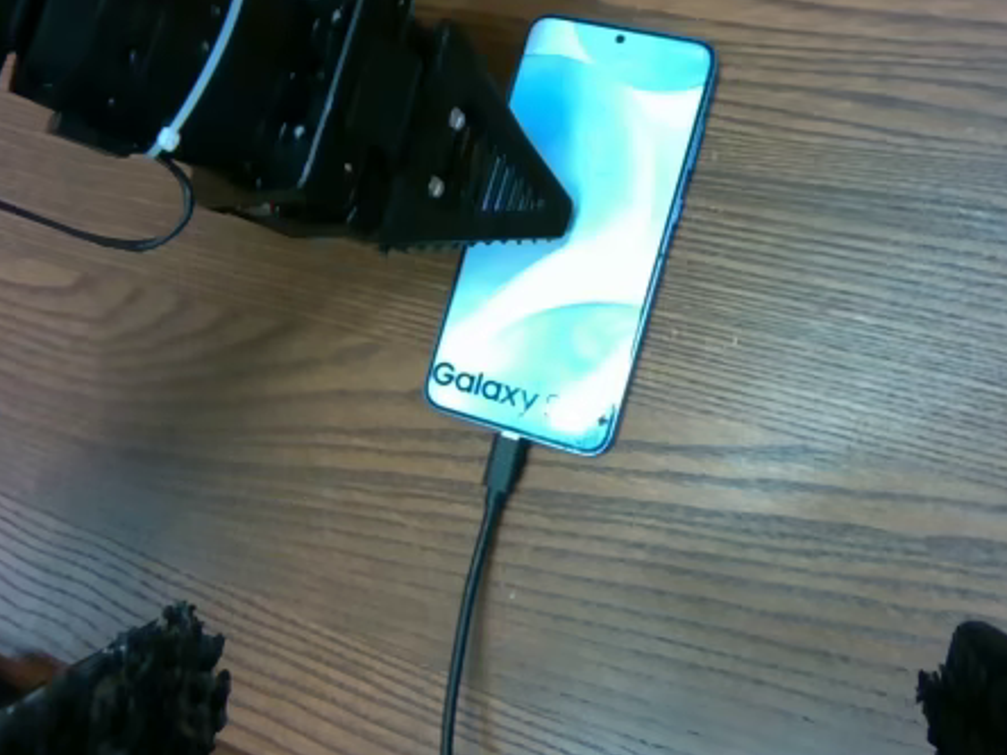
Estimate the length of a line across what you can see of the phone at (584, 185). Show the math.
Physical size ~ 15.8 cm
Edges: (513, 432), (630, 29)
Size in pixels = sqrt((630 - 513)**2 + (432 - 29)**2) = 420 px
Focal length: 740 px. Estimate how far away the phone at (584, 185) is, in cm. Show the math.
Depth = focal length * physical size / size in pixels = 740 * 15.8 / 420 = 27.8 cm
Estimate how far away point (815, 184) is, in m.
0.259
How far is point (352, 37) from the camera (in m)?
0.182
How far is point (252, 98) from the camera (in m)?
0.187
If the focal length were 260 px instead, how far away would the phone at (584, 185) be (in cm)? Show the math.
Depth = focal length * physical size / size in pixels = 260 * 15.8 / 420 = 9.8 cm
